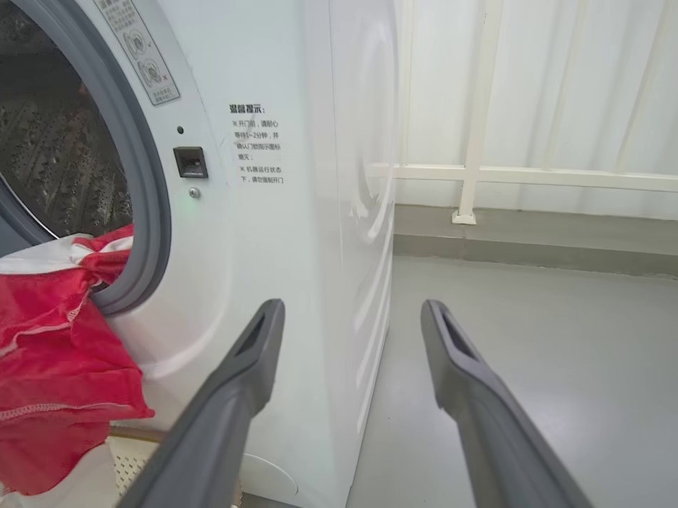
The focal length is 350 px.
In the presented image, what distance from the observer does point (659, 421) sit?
555mm

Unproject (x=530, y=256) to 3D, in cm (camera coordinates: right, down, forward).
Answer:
(57.5, 0.8, 104.0)

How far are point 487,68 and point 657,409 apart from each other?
91.6 centimetres

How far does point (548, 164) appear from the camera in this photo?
109.1cm

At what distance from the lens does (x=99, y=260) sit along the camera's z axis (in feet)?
1.174

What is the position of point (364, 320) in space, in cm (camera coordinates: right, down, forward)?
(3.3, 8.9, 45.4)

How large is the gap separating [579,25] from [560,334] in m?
0.812

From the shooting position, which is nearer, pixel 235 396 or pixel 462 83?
pixel 235 396

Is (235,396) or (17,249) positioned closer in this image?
(235,396)

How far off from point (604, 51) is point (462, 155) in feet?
1.461

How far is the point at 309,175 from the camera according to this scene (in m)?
0.219

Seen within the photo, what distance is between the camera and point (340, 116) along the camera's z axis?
25.2 centimetres

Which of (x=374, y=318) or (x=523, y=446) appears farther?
(x=374, y=318)

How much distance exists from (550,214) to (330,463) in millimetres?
1178

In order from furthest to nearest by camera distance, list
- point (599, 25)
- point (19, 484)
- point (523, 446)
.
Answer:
1. point (599, 25)
2. point (19, 484)
3. point (523, 446)

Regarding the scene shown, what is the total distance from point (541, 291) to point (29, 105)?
1154 mm

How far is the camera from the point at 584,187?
3.455ft

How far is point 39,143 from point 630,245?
1406 mm

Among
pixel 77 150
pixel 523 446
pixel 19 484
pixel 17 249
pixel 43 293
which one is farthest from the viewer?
pixel 77 150

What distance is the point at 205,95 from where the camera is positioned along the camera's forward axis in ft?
0.689

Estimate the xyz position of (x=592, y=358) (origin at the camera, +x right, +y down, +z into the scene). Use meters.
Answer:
(0.534, 0.220, 0.699)

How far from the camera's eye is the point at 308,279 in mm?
254

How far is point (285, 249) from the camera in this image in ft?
0.807
